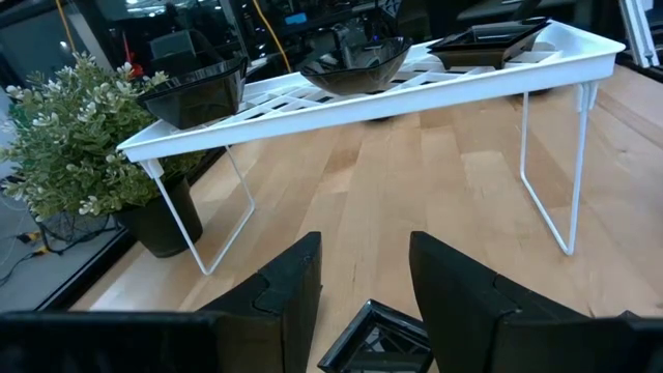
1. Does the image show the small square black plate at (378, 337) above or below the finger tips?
The small square black plate at (378, 337) appears below the finger tips in the image.
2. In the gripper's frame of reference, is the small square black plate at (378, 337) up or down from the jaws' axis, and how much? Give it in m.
For the arm to point straight at the small square black plate at (378, 337), its up/down shift in the gripper frame is 0.120 m down.
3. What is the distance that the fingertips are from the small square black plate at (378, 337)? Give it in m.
Around 0.150 m to the small square black plate at (378, 337).
